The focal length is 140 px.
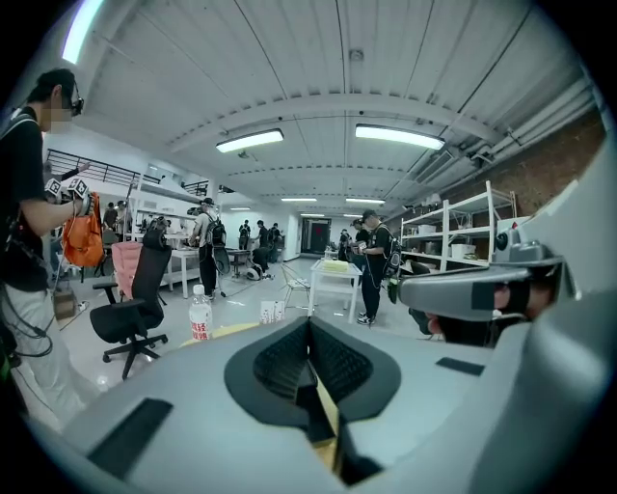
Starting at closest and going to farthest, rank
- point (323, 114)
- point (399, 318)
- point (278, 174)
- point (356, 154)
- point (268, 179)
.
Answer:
point (323, 114) → point (399, 318) → point (356, 154) → point (278, 174) → point (268, 179)

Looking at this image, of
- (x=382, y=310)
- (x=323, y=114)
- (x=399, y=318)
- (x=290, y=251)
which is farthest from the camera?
(x=290, y=251)

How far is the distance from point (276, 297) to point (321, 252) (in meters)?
2.863

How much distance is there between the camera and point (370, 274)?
1.840 meters

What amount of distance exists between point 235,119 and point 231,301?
109.94 inches

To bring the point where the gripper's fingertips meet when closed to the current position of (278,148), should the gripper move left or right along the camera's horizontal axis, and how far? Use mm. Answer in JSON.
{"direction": "left", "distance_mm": 596}

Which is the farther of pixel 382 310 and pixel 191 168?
pixel 191 168

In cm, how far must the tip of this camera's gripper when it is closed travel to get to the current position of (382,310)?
266.1

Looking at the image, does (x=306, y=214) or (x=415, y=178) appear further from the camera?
(x=306, y=214)

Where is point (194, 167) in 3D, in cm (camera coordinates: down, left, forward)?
(-188.0, 272.4, 268.9)

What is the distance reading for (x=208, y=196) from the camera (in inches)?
130.03

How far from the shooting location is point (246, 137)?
1.698 meters

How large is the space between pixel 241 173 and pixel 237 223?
1.986 meters

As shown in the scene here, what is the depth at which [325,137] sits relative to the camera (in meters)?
2.121

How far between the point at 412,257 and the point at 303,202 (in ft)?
12.529

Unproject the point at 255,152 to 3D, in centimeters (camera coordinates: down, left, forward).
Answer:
(-195.7, 109.8, 265.0)

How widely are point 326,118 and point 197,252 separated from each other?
9.769 feet

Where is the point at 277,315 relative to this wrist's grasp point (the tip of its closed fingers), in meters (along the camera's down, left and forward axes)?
(0.216, 0.127, 0.409)

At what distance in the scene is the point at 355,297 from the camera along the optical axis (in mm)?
1600

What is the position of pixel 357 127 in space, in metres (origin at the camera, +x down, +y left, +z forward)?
(-1.421, -0.587, 1.412)

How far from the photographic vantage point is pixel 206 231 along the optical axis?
2.025 metres

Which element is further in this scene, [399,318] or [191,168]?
[191,168]

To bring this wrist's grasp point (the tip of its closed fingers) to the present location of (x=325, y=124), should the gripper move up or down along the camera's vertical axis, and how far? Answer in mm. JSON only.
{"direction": "up", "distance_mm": 1892}

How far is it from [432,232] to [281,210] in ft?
14.584

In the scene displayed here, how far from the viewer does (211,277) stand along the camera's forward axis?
2.120m

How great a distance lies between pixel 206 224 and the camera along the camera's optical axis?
2011 millimetres

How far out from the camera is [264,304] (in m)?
0.514
